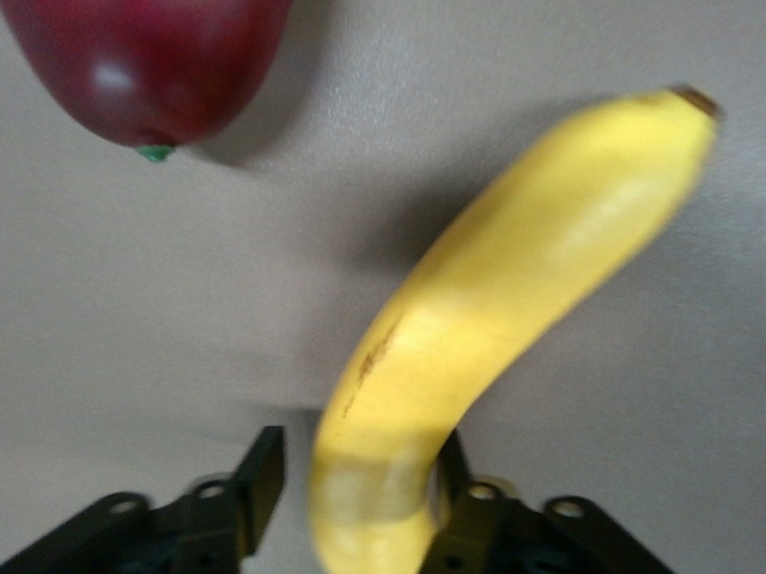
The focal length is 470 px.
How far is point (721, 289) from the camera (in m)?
0.145
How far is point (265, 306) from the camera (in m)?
0.162
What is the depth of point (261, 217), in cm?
15.3
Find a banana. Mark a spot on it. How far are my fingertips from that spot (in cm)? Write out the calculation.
Where the fingertips would meet: at (357, 467), depth ≈ 16.4 cm
Banana: at (596, 188), depth ≈ 10.6 cm
Ahead = object depth - fingertip depth = 10.6 - 16.4 = -5.8 cm
Right of the fingertips ≈ 5.9 cm
Down from the fingertips ≈ -8.6 cm
Straight-line distance = sqrt(ahead^2 + right^2 + down^2) = sqrt((-5.8)^2 + 5.9^2 + (-8.6)^2) = 11.9 cm
